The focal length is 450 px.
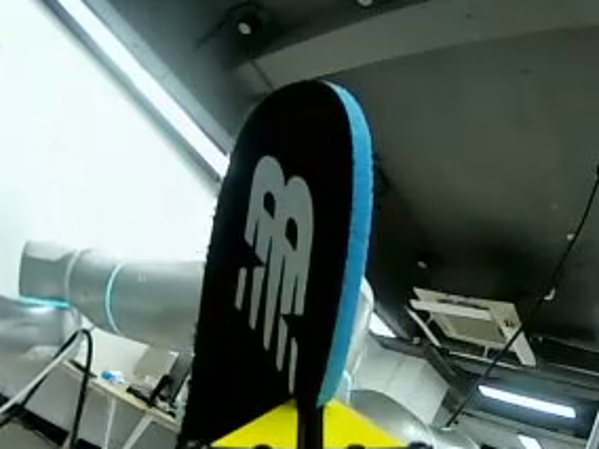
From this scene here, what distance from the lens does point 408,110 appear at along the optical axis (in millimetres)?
2943

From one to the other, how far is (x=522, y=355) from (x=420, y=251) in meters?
1.43

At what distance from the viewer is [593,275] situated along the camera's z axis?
2.92 metres

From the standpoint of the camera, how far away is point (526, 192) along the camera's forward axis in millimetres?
2825

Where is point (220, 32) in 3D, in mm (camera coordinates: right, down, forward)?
(-606, -1461, 3121)

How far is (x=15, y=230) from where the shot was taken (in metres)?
2.54

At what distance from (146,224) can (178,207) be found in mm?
291

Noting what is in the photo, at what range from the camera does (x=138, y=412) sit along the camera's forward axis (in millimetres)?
2795

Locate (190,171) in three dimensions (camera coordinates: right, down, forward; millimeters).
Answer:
(-848, -415, 3387)

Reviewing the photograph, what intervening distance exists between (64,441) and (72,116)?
2.39m

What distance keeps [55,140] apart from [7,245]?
0.79 m

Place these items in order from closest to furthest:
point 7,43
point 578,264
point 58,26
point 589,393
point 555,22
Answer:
point 555,22, point 7,43, point 58,26, point 578,264, point 589,393

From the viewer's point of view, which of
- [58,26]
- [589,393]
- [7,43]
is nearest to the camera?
[7,43]

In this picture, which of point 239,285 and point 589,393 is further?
point 589,393

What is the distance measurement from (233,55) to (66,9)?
131.9cm

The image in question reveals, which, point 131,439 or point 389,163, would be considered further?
point 389,163

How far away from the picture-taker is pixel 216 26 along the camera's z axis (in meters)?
3.09

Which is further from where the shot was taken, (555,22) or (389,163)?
(389,163)

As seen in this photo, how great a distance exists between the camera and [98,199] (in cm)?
291.8

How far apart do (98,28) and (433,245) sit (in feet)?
10.94

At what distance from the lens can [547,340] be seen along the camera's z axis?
3866 mm

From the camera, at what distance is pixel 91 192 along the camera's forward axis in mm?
2887

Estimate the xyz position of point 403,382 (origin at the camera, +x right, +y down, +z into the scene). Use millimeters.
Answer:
(1128, 1713, 4508)
